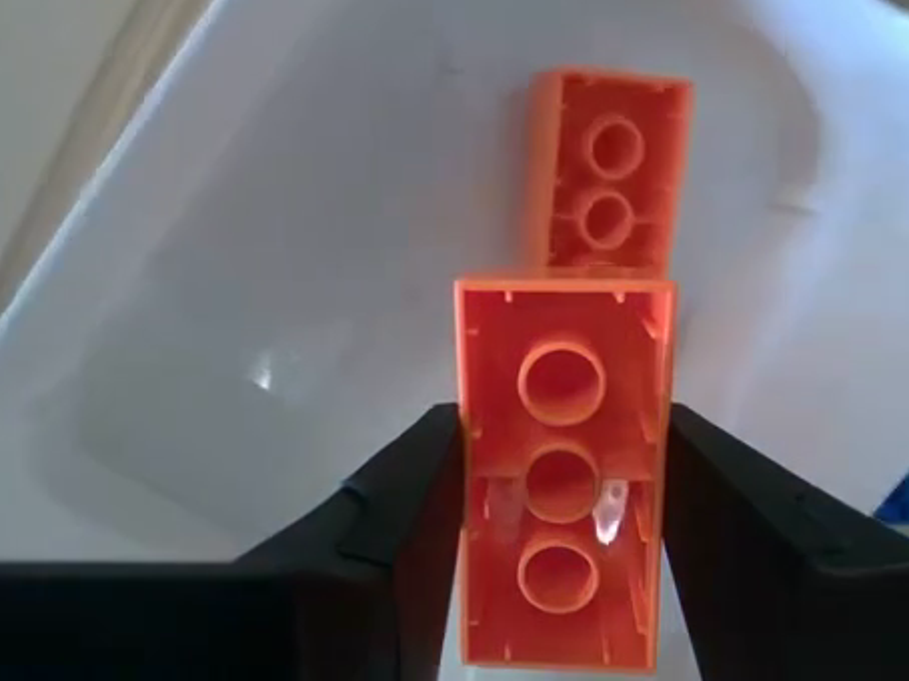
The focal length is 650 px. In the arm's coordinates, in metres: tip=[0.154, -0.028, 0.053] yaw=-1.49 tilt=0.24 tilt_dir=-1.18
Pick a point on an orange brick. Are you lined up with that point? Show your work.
Orange brick: pixel (561, 461)
Where the gripper would land: (561, 440)
Offset right in the image ≈ -0.004 m
Offset up in the image ≈ 0.001 m
Image right, in the arm's axes = (cos(yaw), sin(yaw)) = (cos(-1.49), sin(-1.49)) = (0.081, -0.997)
Image up, in the arm's axes = (-sin(yaw), cos(yaw)) = (0.997, 0.081)
Move = offset right · image right + offset up · image up = -0.004 · (0.081, -0.997) + 0.001 · (0.997, 0.081) = (0.001, 0.004) m
New position = tip + move = (0.154, -0.028) + (0.001, 0.004) = (0.155, -0.024) m
Length of the move = √(0.001² + 0.004²) = 0.004 m
Lined up (within 0.02 m)? 0.004 < 0.02, so yes
